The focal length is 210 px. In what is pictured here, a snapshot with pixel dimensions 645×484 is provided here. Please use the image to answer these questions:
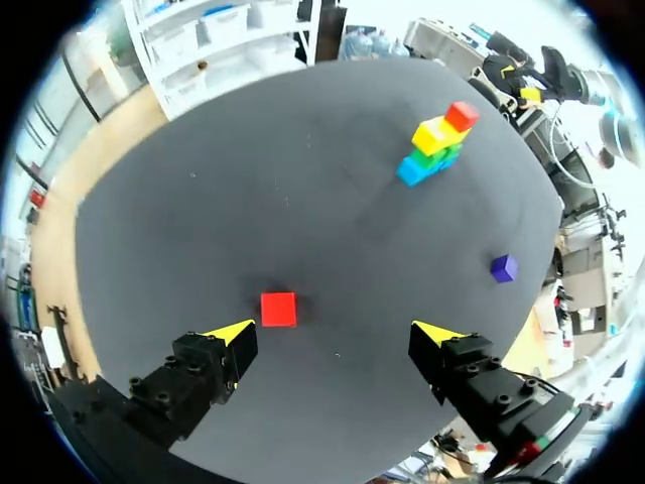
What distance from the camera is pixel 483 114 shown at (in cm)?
40.2

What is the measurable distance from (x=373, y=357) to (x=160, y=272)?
0.863ft

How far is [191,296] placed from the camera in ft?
0.63

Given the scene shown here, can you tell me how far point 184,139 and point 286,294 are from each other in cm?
30.0

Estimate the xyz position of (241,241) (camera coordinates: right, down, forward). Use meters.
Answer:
(-0.100, -0.005, 0.218)

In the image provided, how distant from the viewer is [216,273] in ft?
0.67

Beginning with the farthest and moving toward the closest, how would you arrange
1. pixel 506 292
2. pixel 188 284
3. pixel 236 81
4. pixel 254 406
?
pixel 236 81
pixel 506 292
pixel 188 284
pixel 254 406

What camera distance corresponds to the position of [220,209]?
8.88 inches

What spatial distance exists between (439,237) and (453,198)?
7.8 cm

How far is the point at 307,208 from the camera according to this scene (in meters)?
0.24

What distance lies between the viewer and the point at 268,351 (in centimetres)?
18.9

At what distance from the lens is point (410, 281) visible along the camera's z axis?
0.23m

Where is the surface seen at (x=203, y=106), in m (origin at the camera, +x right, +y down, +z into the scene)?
(-0.241, -0.261, 0.276)

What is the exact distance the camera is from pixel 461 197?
0.927 ft

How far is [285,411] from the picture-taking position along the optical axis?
171 millimetres

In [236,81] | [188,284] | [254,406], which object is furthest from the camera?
[236,81]

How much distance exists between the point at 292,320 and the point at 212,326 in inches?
3.70

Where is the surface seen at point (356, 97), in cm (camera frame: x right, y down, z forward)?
(4.5, -27.6, 32.1)

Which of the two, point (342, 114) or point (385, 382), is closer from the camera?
point (385, 382)

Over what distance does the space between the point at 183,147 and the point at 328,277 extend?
11.59 inches

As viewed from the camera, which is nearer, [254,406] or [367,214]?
[254,406]

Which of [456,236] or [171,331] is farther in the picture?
[456,236]

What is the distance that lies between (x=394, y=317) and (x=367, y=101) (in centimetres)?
36.0
